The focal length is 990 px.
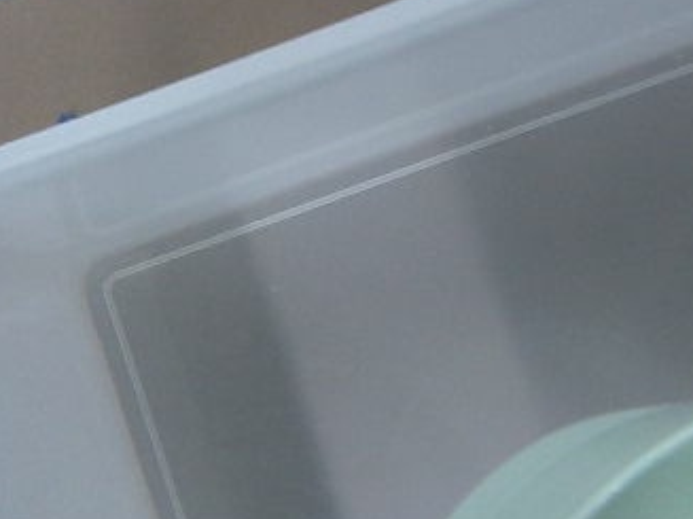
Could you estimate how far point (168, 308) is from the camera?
10.25 inches

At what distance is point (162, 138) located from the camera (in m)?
0.170

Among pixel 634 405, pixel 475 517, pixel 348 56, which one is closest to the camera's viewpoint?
pixel 348 56

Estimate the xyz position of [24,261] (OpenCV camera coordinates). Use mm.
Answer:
(-86, 1, 262)

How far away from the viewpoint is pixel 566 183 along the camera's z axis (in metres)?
0.255

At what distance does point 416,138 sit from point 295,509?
10.1cm

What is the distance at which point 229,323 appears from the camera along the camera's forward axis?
259mm

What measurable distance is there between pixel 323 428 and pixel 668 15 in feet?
0.455

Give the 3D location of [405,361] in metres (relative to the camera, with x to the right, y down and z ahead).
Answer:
(0.015, 0.026, 0.256)

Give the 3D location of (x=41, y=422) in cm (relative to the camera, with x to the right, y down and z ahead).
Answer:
(-8.1, 4.3, 26.1)

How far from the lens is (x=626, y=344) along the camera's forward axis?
0.253 m

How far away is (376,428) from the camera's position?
256 millimetres

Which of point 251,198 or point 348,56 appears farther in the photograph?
point 251,198

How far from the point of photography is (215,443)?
0.259m

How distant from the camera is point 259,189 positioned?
26.0 centimetres

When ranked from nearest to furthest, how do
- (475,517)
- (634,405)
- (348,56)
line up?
(348,56), (475,517), (634,405)

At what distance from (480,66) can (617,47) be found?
0.035 meters

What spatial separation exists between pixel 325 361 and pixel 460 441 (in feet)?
0.132

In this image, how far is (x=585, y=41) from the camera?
255mm

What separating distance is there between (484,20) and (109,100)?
12.9 cm

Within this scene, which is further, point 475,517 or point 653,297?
point 653,297

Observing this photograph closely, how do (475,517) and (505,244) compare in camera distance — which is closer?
(475,517)

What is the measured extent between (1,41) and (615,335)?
0.182 metres
